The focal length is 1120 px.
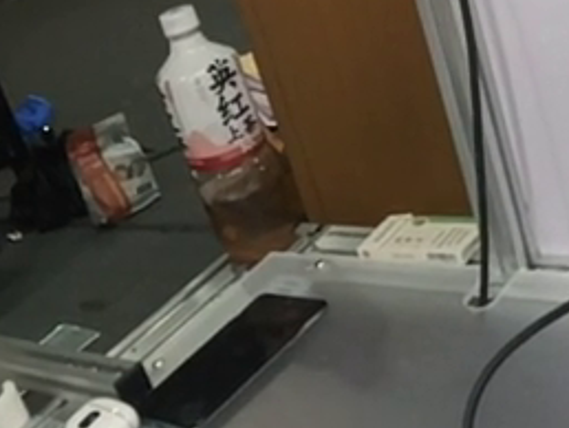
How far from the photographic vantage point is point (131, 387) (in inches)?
32.92

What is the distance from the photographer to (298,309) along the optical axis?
0.881 m

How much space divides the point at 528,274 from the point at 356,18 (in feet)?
2.680

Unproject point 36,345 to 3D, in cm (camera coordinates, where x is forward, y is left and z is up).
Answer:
(95.9, 21.4, -11.3)

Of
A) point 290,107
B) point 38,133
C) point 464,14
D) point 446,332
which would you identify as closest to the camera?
point 464,14

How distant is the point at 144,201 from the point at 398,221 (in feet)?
8.495

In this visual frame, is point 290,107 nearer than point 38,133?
Yes

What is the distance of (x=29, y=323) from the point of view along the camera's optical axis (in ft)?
9.875

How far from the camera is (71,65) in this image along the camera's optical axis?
4.702 m

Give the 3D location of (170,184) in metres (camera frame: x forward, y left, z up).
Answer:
(3.601, 0.364, 0.095)

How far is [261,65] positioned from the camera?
175.4cm

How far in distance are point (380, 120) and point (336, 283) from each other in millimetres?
767

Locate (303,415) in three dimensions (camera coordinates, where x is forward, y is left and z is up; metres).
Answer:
(0.764, -0.013, -0.138)

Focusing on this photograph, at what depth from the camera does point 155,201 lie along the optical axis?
350.3cm

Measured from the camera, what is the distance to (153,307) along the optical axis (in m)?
2.856

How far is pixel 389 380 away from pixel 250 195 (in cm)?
27.5

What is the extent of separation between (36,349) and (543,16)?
501 mm

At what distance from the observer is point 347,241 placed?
97.4 cm

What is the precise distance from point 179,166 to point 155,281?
760 mm

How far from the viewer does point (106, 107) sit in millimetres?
3982

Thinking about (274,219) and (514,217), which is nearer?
(514,217)

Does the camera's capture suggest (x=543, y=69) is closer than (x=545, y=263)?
Yes

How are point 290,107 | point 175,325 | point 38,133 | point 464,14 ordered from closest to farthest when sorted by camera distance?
point 464,14, point 175,325, point 290,107, point 38,133
